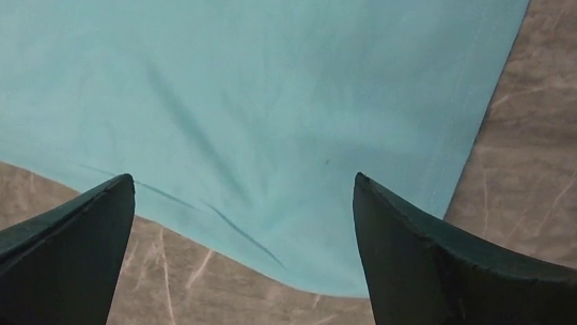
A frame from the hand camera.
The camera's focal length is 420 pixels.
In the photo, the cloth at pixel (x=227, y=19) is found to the left of the gripper.
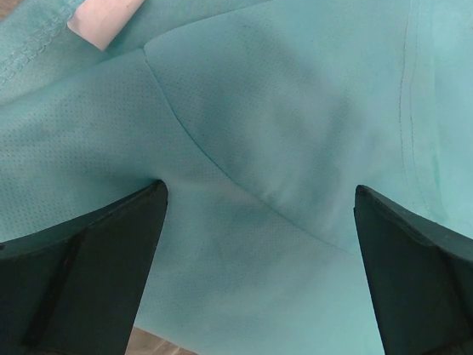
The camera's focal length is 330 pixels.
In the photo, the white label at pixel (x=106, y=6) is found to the left of the gripper.
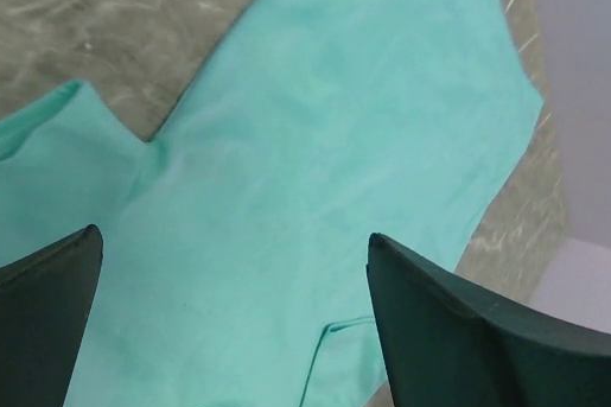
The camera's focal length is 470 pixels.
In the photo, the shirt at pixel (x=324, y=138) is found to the right of the gripper.
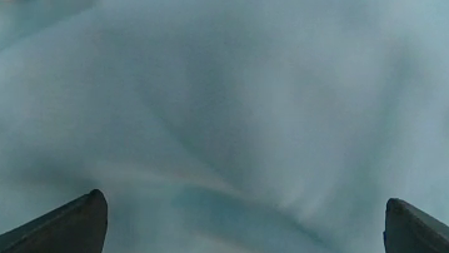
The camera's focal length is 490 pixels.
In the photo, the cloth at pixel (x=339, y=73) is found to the right of the gripper.
